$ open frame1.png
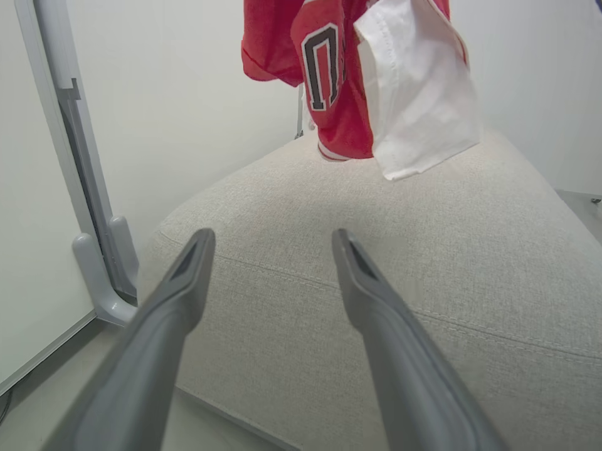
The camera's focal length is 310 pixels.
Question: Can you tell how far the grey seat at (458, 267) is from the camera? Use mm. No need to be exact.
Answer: 287

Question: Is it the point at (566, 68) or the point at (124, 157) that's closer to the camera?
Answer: point at (124, 157)

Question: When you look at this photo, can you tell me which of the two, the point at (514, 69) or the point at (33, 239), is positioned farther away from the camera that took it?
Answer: point at (514, 69)

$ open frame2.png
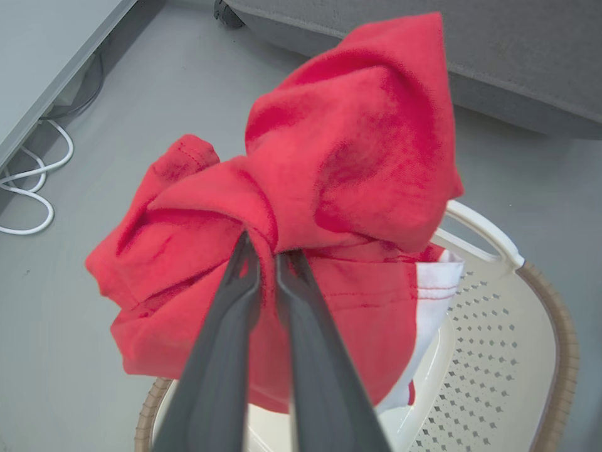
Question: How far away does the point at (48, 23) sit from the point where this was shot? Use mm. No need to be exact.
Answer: 400

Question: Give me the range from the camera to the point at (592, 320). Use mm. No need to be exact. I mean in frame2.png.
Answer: 351

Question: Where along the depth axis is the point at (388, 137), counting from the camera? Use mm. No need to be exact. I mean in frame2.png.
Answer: 97

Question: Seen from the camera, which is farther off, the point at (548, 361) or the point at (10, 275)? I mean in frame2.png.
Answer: point at (10, 275)

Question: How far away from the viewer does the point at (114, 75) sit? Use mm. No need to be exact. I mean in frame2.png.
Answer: 536

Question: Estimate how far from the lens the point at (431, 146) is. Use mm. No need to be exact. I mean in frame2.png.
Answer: 97

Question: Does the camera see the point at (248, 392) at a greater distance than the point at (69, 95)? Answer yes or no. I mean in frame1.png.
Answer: No.

